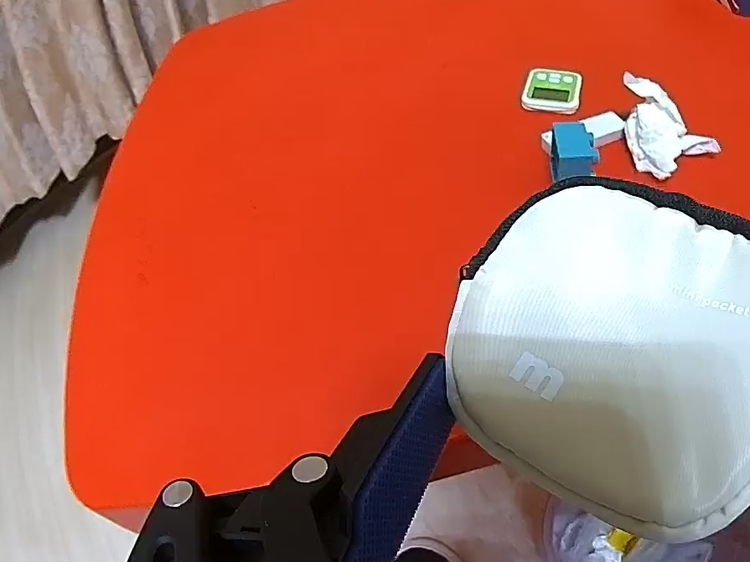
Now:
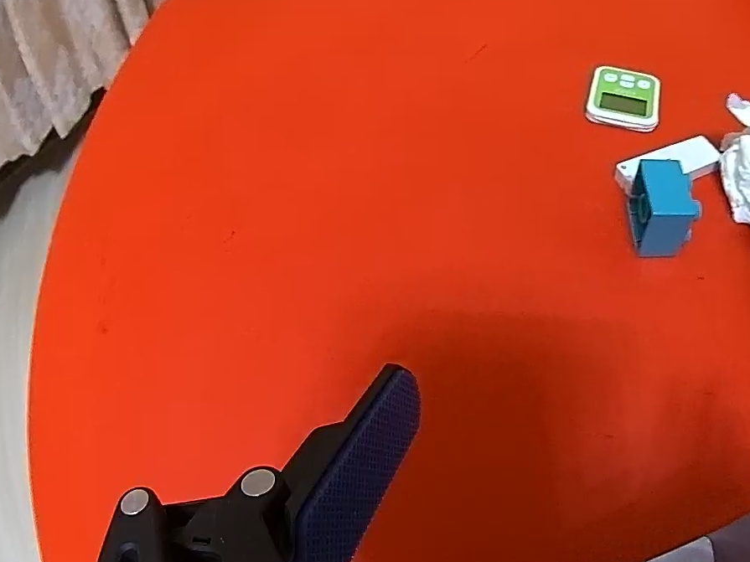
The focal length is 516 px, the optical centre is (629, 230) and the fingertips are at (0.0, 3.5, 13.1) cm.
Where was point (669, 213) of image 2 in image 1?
[571, 158]
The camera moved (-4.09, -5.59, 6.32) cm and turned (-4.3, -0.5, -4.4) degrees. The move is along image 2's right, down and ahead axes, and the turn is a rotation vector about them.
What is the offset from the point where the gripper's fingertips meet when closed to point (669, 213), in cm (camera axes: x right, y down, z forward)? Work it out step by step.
Match in image 1: (571, 158)
Lens distortion: small
Corrected for the turn = (571, 158) rotated by (4.3, 0.5, 4.4) degrees = (582, 114)
Parallax in y = 114 − 213 = -99 px
Pixels from centre = 114 − 230 = -116 px
Depth = (focal length × move down − pixels from centre × move ahead) ÷ parallax = (516 × (-5.59) − (-116) × 6.32) ÷ (-99) = (-2884.44 − (-733.12)) ÷ (-99) = -2151.32 ÷ (-99) = 21.7 cm
Right of the camera = (x − centre x) × depth ÷ focal length = (669 − 629) × 21.7 ÷ 516 = 1.7 cm
Down from the camera = (y − centre y) × depth ÷ focal length = (213 − 230) × 21.7 ÷ 516 = -0.7 cm
From the fingertips = (right, down, depth) − fingertips = (1.7, -0.7, 21.7) − (0.0, 3.5, 13.1) = (1.7, -4.2, 8.6) cm
If I closed now, would that point be between the fingertips? no
